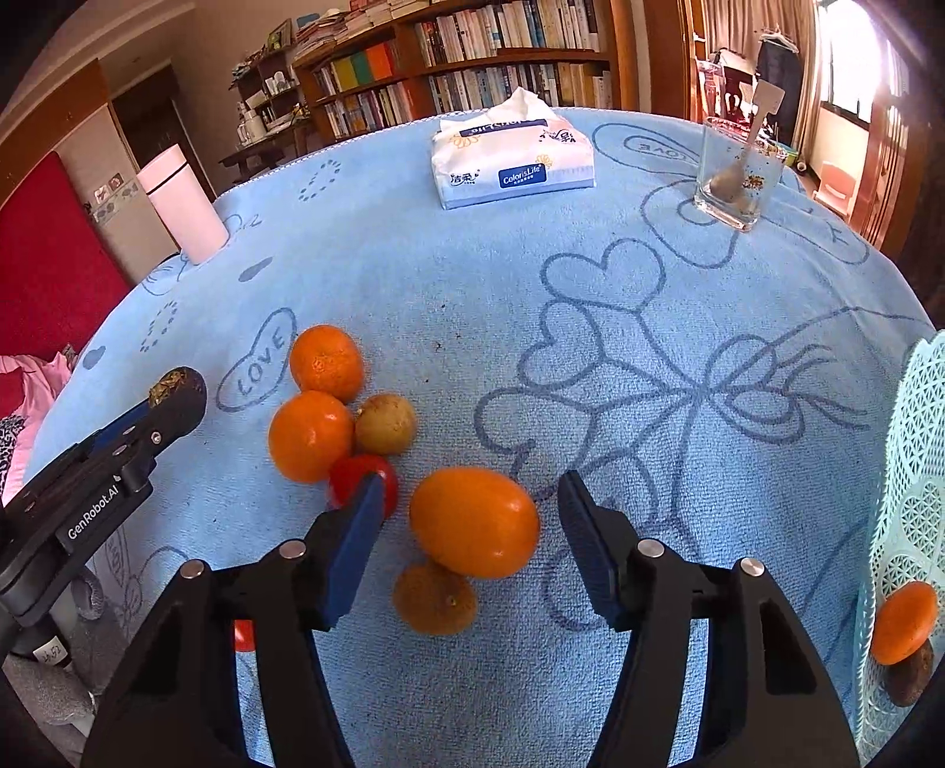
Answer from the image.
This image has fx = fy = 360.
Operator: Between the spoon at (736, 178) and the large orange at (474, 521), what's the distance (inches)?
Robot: 11.2
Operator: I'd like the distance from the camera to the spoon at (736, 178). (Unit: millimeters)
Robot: 177
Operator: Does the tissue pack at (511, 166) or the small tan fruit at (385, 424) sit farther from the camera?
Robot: tissue pack
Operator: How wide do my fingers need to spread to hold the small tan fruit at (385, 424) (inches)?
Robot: 1.0
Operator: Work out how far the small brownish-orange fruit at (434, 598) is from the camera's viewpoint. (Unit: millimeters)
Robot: 98
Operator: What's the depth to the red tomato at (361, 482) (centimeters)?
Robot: 10.4
